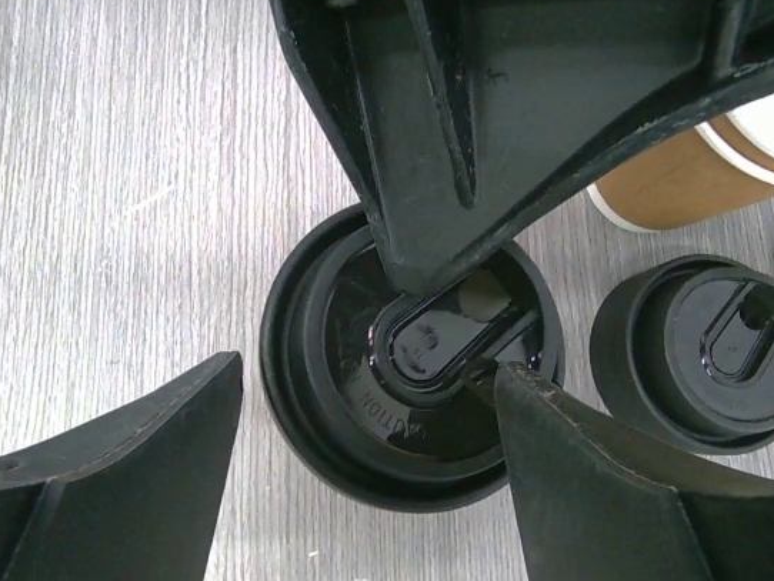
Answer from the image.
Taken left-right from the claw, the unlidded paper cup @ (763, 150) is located 0.128 m to the right.
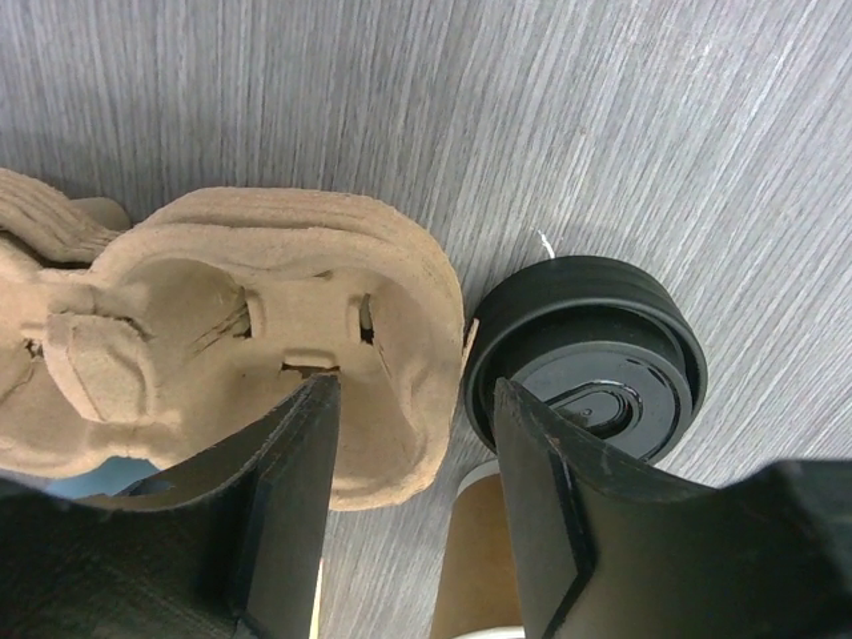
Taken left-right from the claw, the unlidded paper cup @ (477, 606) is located 0.021 m to the right.
